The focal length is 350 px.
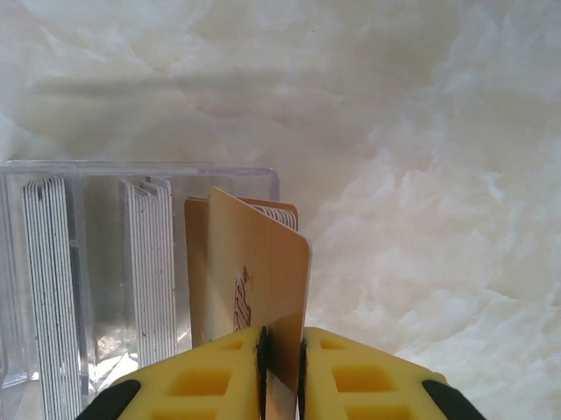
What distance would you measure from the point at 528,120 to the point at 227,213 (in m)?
0.17

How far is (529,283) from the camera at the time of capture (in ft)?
0.64

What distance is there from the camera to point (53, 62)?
0.15 meters

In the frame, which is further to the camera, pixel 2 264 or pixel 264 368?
pixel 2 264

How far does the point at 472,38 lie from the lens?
6.75 inches

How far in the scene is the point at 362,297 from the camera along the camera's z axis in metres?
0.18

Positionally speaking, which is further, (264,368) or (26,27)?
(26,27)

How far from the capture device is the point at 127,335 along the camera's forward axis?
0.17 meters

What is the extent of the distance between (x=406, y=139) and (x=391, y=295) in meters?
0.08

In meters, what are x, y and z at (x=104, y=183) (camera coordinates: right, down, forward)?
(-0.082, -0.014, 0.159)

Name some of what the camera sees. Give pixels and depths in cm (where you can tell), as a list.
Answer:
- clear plastic box [140, 171]
- credit cards [48, 289]
- yellow-orange card [263, 271]: 9.1 cm

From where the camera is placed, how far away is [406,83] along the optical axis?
0.17 metres

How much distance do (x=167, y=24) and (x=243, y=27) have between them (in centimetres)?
3.4

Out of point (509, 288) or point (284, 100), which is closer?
point (284, 100)

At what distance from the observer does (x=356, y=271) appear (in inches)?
7.12

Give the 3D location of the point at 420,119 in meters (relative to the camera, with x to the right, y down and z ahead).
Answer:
(0.071, -0.048, 0.174)

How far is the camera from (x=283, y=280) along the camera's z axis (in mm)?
81

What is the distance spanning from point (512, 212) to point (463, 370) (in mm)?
95
